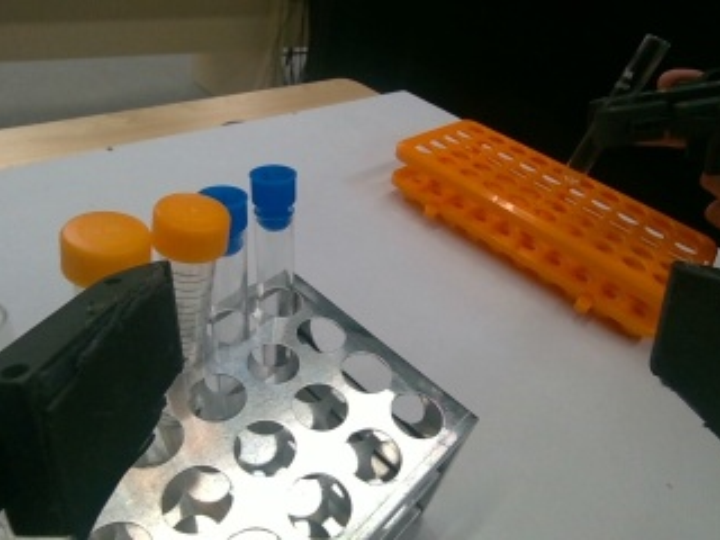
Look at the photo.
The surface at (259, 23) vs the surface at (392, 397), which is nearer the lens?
It looks like the surface at (392, 397) is nearer.
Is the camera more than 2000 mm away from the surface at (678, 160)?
no
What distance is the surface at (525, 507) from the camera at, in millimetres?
230 mm from the camera.
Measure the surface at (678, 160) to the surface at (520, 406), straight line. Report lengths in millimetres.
The distance is about 897 mm.
